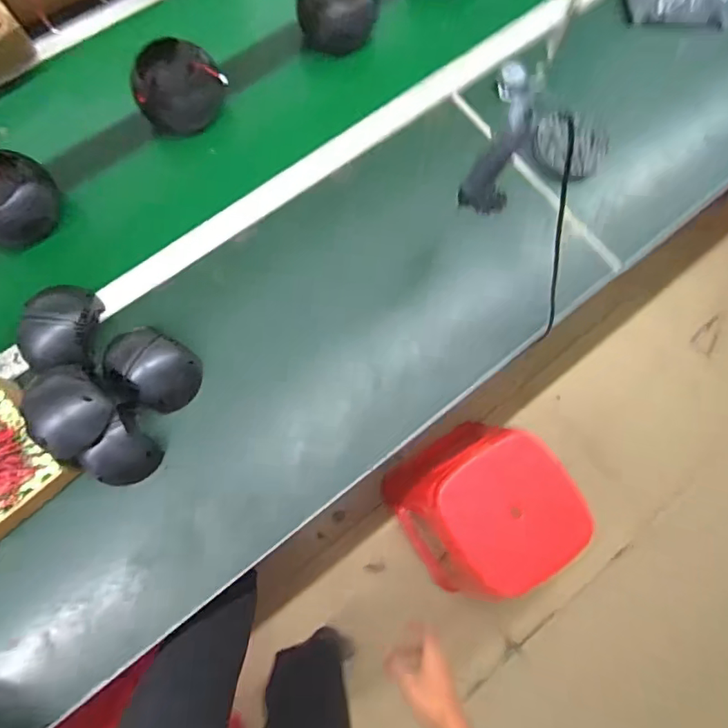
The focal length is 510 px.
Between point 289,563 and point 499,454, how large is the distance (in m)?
0.68

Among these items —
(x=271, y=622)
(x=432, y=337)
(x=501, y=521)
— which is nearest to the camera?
(x=432, y=337)

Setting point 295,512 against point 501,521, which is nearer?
point 295,512

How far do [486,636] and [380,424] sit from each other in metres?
0.91

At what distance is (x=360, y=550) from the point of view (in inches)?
54.29

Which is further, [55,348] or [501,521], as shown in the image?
[501,521]

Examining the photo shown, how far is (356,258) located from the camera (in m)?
0.76

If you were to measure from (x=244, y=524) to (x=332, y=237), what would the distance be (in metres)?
0.42

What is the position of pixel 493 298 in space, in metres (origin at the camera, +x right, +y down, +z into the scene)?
(0.188, -0.096, 0.739)

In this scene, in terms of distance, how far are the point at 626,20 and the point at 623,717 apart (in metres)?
1.97

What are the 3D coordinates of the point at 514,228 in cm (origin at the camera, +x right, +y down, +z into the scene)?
(22.4, -20.3, 75.5)

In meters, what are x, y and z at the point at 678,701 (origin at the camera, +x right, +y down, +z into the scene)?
(0.965, 1.034, 1.611)

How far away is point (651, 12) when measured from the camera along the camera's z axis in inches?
33.99

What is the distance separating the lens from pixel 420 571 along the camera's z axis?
1332 millimetres

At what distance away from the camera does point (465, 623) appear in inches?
51.49

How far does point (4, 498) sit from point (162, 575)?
21.1cm

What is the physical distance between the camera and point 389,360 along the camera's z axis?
73.7 cm

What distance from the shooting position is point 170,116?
743 mm

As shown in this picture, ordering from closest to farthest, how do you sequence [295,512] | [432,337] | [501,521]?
[295,512] < [432,337] < [501,521]

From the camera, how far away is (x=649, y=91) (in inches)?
34.71

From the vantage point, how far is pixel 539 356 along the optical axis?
1.46 metres

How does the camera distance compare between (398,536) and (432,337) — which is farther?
(398,536)

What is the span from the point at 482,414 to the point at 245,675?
916 mm
